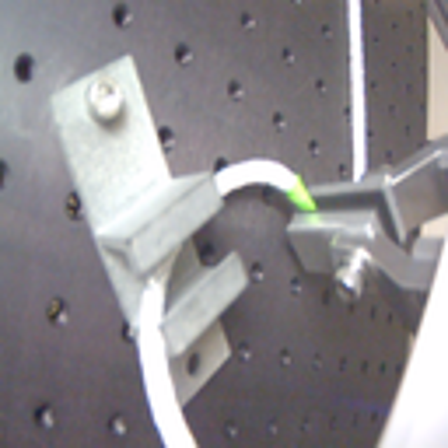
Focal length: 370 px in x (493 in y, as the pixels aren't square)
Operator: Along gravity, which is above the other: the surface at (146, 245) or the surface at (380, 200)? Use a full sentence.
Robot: The one that's higher is the surface at (380, 200).
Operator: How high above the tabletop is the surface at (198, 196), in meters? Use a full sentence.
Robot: Measured up from the tabletop, the surface at (198, 196) is at 0.028 m.
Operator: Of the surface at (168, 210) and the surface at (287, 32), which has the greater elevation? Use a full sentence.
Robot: The one that's higher is the surface at (168, 210).
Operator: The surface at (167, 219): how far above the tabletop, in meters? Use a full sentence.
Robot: The surface at (167, 219) is 0.028 m above the tabletop.
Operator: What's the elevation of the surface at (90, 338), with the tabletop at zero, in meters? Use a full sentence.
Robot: The surface at (90, 338) is 0.000 m above the tabletop.
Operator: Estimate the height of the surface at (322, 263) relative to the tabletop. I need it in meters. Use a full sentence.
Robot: The surface at (322, 263) is 0.025 m above the tabletop.
